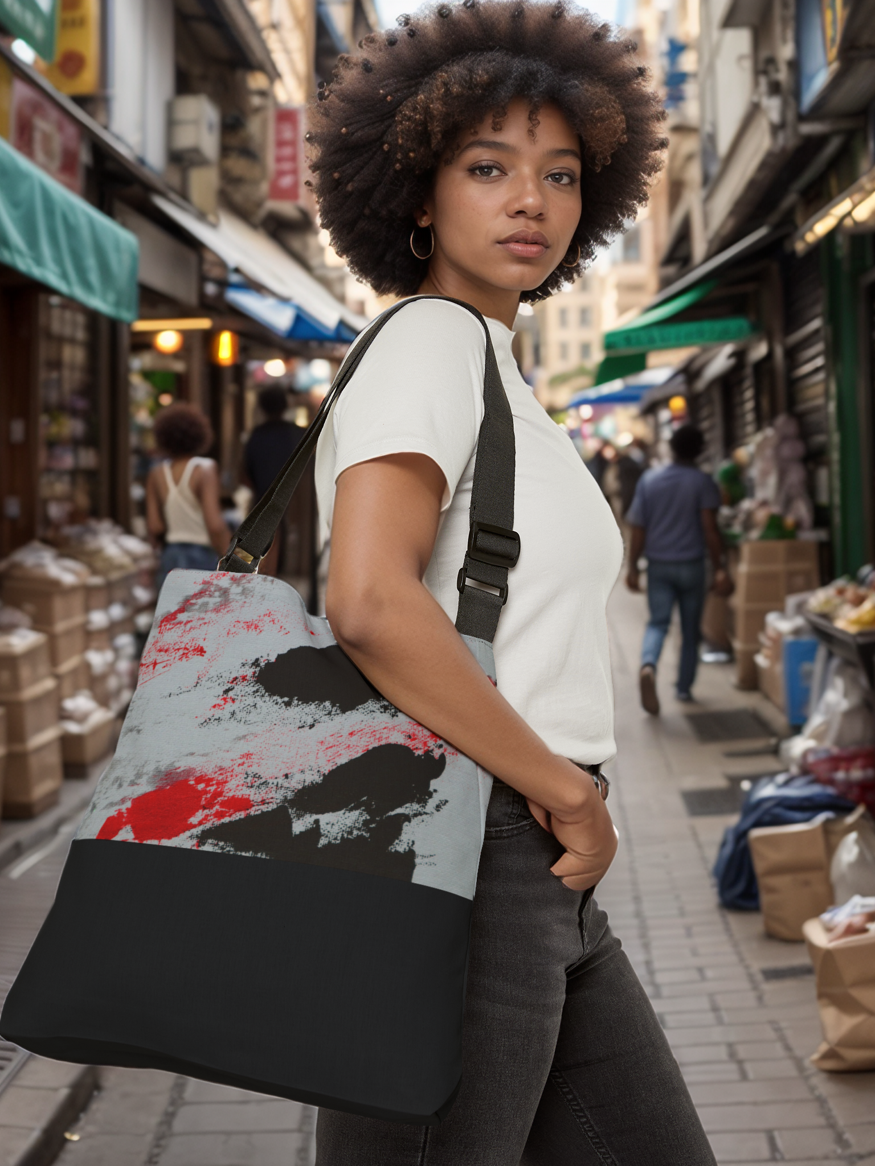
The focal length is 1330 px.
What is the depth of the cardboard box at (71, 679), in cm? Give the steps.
Opposite edges: (54, 676), (87, 663)
Physical span: about 21.2 cm
Span in pixels = sqrt((87 - 54)^2 + (676 - 663)^2) = 35 px
Distance = focal length * physical span / span in pixels = 1330 * 21.2 / 35 = 805.6 cm
